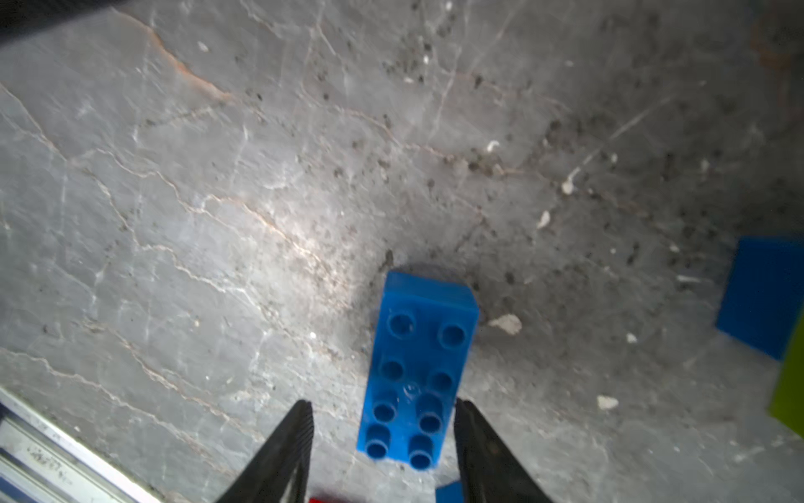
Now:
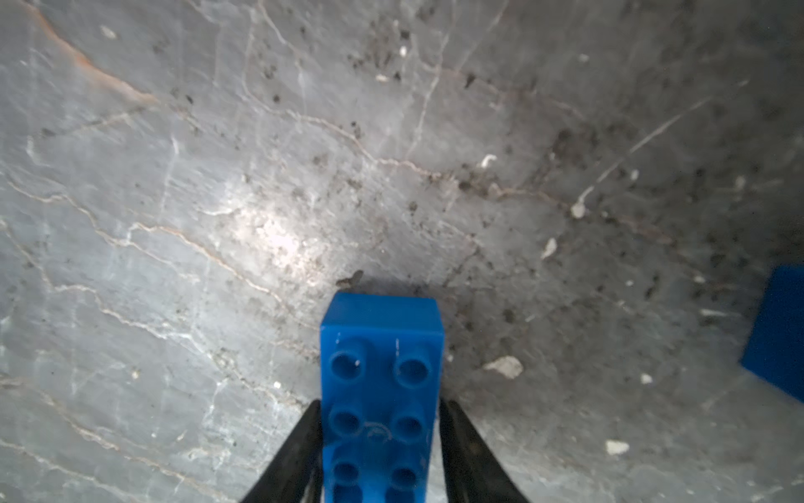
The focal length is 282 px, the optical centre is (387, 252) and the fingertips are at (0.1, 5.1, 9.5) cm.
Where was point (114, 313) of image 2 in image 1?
[185, 269]
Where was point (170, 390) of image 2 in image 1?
[224, 338]
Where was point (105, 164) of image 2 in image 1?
[190, 147]
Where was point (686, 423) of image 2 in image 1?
[670, 382]
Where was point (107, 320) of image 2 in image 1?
[180, 275]
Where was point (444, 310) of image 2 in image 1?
[455, 272]
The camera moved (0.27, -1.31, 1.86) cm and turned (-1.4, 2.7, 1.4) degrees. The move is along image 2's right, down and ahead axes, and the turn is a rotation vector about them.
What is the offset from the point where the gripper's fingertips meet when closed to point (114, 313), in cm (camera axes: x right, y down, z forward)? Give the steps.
Same point in image 1: (185, 269)
Lens distortion: small
Corrected for the turn = (185, 269) rotated by (1.4, -2.7, -1.4) degrees = (165, 268)
Disparity in x = 165 − 114 = 51 px
Pixels from centre = 165 − 387 = -222 px
Depth = (focal length × move right − pixels from centre × move ahead) / disparity = (282 × 0.27 − (-222) × 1.86) / 51 = (76.14 − (-412.92)) / 51 = 489.06 / 51 = 9.6 cm
Right of the camera = (x − centre x) × depth / focal length = (114 − 387) × 9.6 / 282 = -9.3 cm
Down from the camera = (y − centre y) × depth / focal length = (313 − 252) × 9.6 / 282 = 2.1 cm
Offset = (right, down, depth) − fingertips = (-9.3, 2.1, 9.6) − (0.1, 5.1, 9.5) = (-9.4, -3.0, 0.1) cm
If I closed now, would that point be between the fingertips? no
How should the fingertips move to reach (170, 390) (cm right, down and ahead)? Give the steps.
Same point in image 1: (224, 338)
Lens distortion: small
Corrected for the turn = (224, 338) rotated by (1.4, -2.7, -1.4) degrees = (209, 337)
Disparity in y = 337 − 390 = -53 px
Pixels from centre = 337 − 252 = 85 px
Depth = (focal length × move down − pixels from centre × move ahead) / disparity = (282 × (-1.31) − 85 × 1.86) / (-53) = (-369.42 − 158.1) / (-53) = -527.52 / (-53) = 10.0 cm
Right of the camera ≈ -7.7 cm
Down from the camera ≈ 4.6 cm
Offset = (right, down, depth) − fingertips = (-7.7, 4.6, 10.0) − (0.1, 5.1, 9.5) = (-7.8, -0.5, 0.5) cm
If I closed now, would that point be between the fingertips? no
